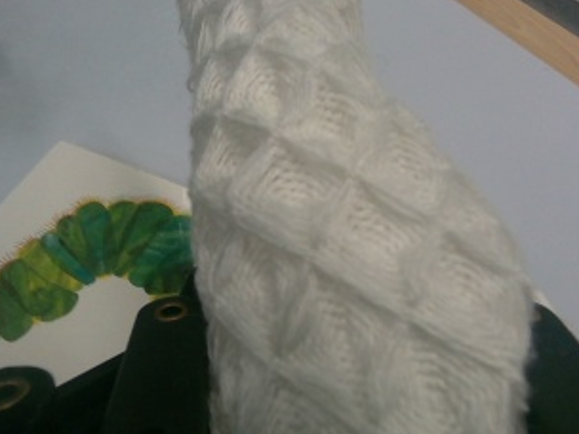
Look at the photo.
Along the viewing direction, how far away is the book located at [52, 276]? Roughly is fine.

189 mm

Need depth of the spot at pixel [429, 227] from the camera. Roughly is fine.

64 mm

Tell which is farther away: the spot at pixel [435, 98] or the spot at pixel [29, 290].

the spot at pixel [435, 98]

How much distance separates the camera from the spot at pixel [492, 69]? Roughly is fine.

320 mm

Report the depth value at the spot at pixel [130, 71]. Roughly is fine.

288 mm

